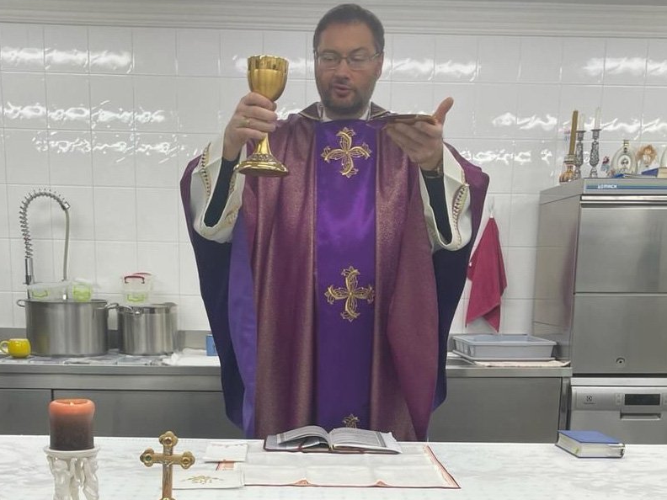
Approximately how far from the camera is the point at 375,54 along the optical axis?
143 centimetres

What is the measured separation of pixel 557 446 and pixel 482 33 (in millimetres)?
2123

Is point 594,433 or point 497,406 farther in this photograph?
point 497,406

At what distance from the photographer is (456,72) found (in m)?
2.73

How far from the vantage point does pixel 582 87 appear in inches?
109

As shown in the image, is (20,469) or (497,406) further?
(497,406)

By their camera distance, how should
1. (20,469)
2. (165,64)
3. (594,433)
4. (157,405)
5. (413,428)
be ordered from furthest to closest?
(165,64)
(157,405)
(413,428)
(594,433)
(20,469)

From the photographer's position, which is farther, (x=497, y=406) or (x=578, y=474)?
(x=497, y=406)

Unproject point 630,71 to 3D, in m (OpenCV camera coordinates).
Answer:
(1.44, -0.87, 2.79)

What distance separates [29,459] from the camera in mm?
1009

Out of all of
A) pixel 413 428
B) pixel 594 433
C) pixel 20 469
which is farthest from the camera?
pixel 413 428

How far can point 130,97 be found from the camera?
262 cm

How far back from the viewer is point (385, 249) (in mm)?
1477

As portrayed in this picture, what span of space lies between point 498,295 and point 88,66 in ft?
7.33

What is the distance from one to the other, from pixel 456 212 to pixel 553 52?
1.80 meters

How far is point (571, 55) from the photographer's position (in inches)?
109

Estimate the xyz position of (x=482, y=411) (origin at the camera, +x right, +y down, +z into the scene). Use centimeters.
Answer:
(61, 66, 231)

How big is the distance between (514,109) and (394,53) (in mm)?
650

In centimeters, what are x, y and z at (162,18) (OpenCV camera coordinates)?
(-80, -108, 259)

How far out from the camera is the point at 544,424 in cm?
233

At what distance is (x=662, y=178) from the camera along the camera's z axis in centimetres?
233

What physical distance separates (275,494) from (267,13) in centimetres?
231

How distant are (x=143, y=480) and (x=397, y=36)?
2345mm
